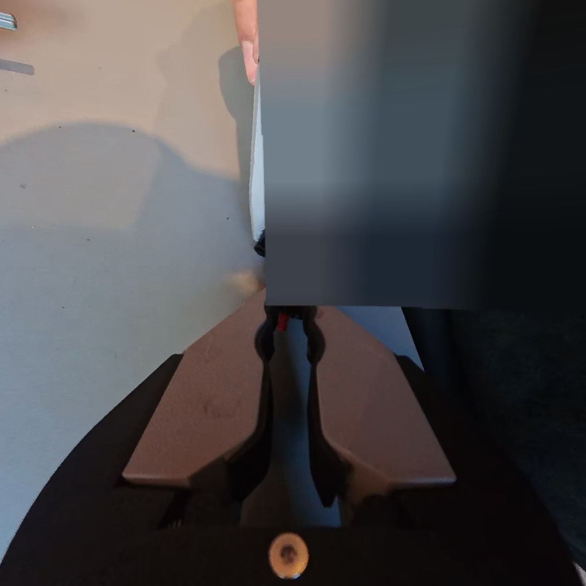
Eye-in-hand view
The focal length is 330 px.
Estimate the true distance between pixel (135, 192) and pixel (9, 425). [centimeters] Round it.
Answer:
10 cm
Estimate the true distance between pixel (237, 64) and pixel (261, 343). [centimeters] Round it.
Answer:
16 cm
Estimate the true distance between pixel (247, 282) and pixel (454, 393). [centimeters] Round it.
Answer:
13 cm
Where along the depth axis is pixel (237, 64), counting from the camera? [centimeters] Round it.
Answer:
19 cm
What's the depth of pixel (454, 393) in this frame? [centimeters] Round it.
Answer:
19 cm
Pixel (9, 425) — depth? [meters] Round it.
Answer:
0.11 m
